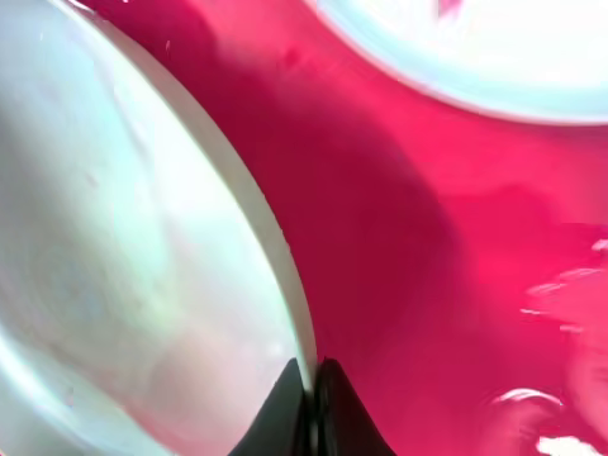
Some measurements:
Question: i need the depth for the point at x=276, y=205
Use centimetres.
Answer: 14.2

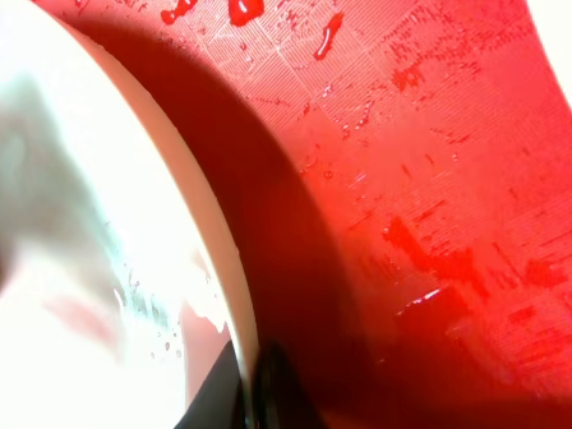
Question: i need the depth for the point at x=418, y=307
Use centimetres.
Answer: 7.9

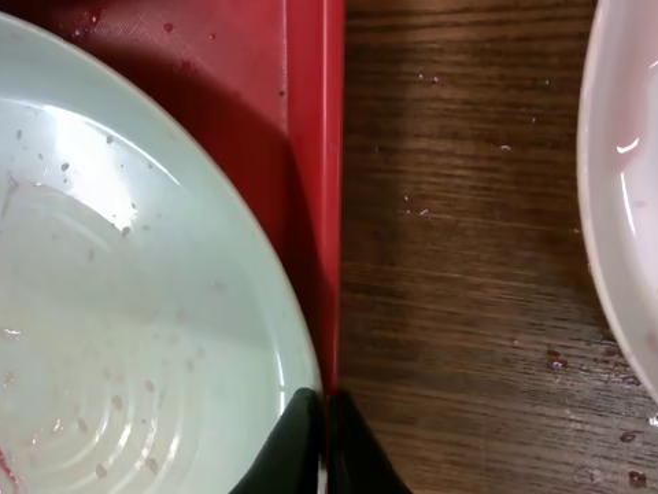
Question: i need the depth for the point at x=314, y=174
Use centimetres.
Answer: 10.4

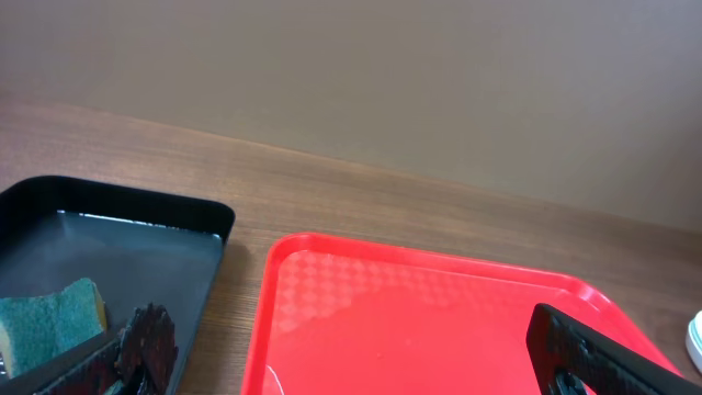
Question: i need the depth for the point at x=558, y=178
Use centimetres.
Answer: 67.8

